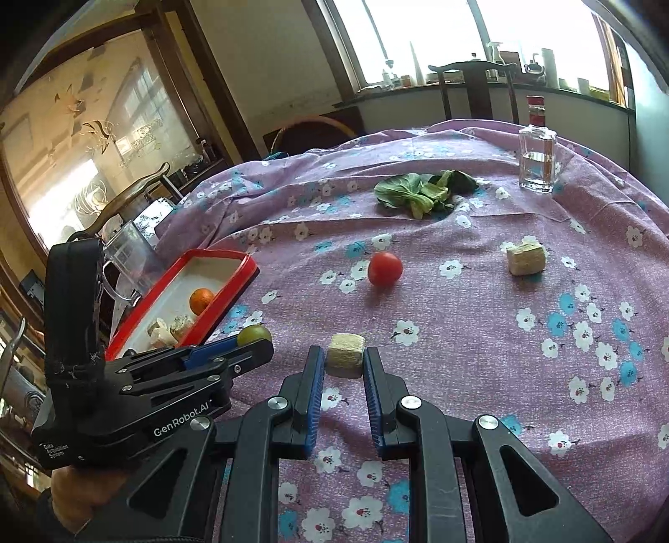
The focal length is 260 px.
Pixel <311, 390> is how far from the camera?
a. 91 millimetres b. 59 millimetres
a

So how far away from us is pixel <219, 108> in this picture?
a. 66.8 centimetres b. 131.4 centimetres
b

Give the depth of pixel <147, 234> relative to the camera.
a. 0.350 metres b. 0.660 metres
b

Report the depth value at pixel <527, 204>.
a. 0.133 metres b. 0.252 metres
b

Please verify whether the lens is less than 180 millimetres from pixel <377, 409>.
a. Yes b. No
a

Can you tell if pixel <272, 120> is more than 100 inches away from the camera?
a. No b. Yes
a

